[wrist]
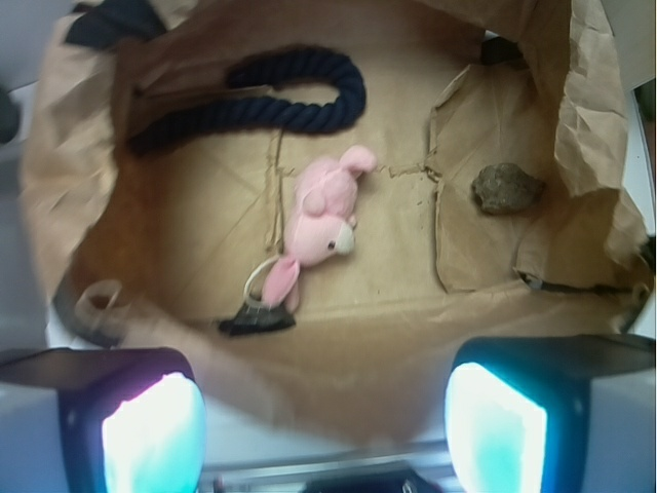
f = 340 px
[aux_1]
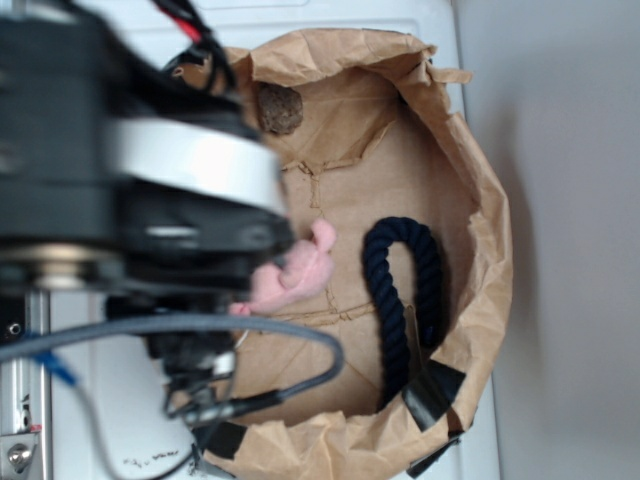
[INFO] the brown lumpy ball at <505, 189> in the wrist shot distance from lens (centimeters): 19.9
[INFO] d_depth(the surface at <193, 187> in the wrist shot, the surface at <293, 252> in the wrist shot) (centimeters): 3.0
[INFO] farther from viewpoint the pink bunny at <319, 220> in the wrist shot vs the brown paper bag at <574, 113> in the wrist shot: pink bunny
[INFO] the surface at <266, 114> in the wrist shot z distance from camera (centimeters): 20.9
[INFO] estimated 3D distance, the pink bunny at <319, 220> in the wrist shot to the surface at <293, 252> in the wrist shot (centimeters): 2.3
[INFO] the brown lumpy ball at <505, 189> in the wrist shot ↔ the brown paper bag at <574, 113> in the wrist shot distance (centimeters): 7.0
